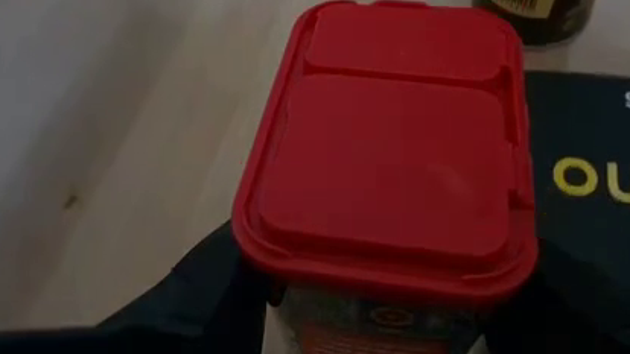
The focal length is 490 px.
Q: 10 inches — is the point at (117,236) closer than that to the camera? (Y/N)
A: Y
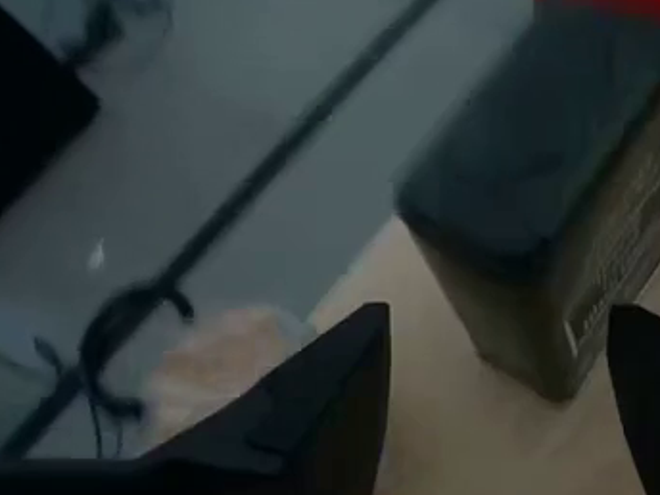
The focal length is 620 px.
Q: 2 inches — is the point at (426,223) closer than that to the camera? (Y/N)
A: N
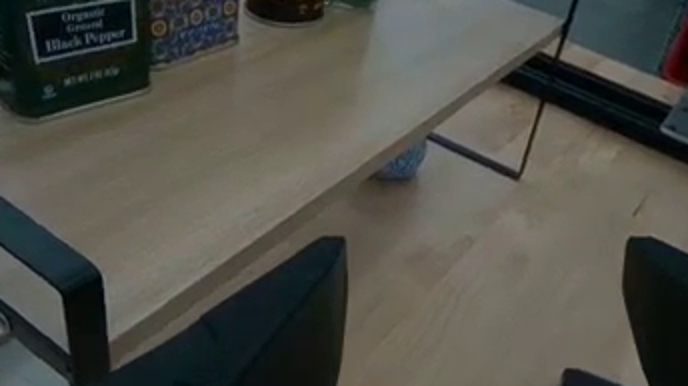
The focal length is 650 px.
Q: 22 inches — is the point at (277,217) closer than that to the camera? (Y/N)
A: Y
